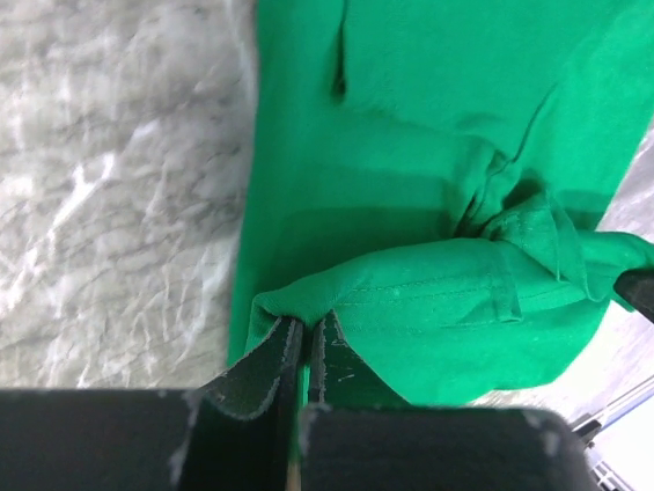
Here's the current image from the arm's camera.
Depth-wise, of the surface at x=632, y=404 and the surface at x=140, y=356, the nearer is the surface at x=140, y=356.
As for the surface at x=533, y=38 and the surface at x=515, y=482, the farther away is the surface at x=533, y=38.
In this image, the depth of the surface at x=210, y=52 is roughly 128 mm.
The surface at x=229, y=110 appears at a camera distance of 140 mm.
